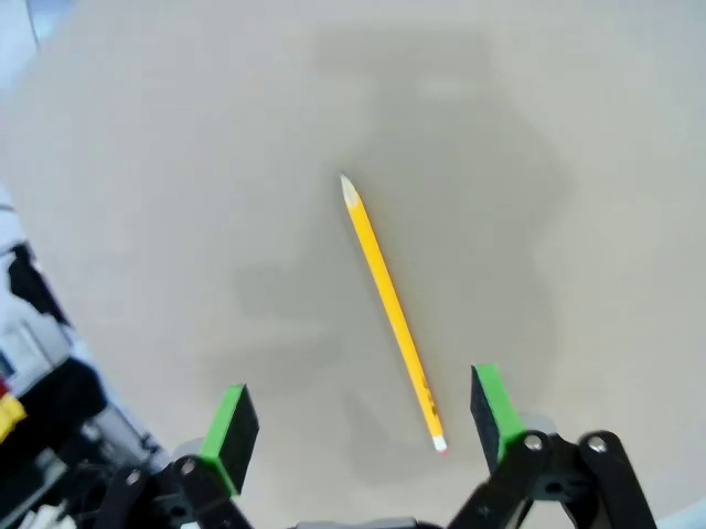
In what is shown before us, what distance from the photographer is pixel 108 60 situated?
180 millimetres

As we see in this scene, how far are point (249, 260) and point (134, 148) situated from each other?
0.097m

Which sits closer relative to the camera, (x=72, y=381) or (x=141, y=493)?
(x=141, y=493)

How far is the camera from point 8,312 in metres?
1.644

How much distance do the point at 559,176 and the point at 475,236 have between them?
0.164ft

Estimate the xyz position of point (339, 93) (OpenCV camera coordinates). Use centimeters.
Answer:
(-0.7, -8.3, 17.0)

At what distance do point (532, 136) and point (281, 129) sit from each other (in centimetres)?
11.7

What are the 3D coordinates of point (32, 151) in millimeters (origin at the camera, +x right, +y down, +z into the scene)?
(-234, -90, 214)

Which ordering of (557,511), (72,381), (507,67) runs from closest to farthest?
1. (507,67)
2. (557,511)
3. (72,381)

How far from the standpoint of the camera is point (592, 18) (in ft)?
0.434

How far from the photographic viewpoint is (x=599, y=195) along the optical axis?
0.164 metres

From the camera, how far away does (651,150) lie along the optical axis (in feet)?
0.489

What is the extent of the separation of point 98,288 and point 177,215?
0.098 meters

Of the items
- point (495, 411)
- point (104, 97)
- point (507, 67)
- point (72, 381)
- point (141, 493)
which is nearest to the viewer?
point (141, 493)

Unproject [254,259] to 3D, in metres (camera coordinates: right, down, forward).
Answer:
(-0.054, -0.009, 0.211)

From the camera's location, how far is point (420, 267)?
0.641 ft

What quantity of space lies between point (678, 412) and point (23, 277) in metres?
1.628

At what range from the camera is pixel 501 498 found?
0.256 ft

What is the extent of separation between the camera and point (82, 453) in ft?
5.657

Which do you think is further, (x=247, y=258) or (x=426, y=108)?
(x=247, y=258)

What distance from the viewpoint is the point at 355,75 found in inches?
6.53

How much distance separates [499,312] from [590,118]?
107mm

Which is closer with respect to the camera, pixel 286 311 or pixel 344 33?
pixel 344 33
